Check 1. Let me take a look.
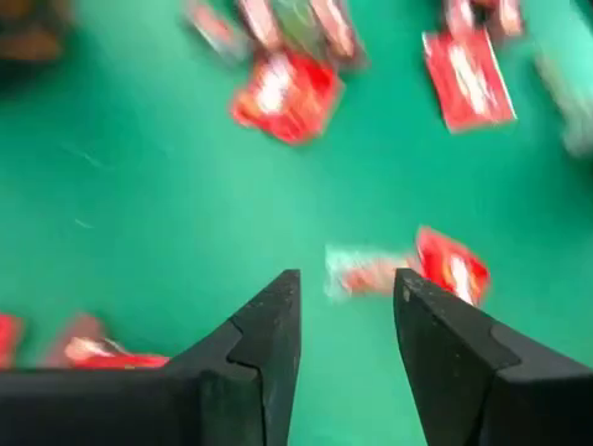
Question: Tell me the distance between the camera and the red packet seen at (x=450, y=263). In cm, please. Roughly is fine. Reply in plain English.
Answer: The red packet seen at (x=450, y=263) has a depth from the camera of 31cm.

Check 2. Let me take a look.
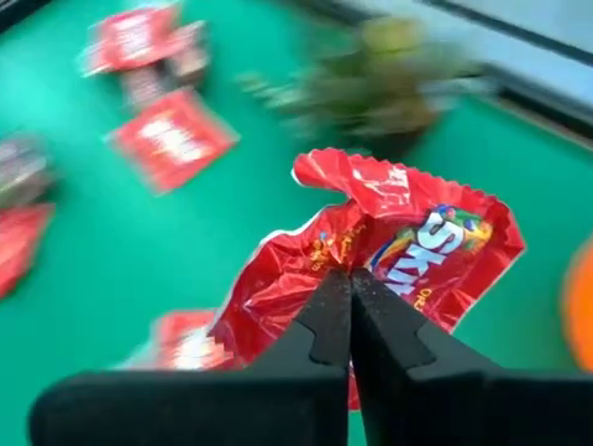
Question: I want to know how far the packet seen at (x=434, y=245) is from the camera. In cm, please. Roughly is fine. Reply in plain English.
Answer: The depth of the packet seen at (x=434, y=245) is 11cm.

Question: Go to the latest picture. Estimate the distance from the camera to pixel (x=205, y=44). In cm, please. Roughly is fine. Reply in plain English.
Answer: Relative to the camera, pixel (x=205, y=44) sits at a depth of 42cm.

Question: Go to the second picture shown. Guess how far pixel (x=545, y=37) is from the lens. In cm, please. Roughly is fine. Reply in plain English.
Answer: Along the camera's viewing axis, pixel (x=545, y=37) is 39cm out.

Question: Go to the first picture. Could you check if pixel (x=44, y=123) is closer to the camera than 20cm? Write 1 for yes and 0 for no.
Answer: 0

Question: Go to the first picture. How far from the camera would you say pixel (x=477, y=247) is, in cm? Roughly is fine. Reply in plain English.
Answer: Pixel (x=477, y=247) is at a depth of 33cm.

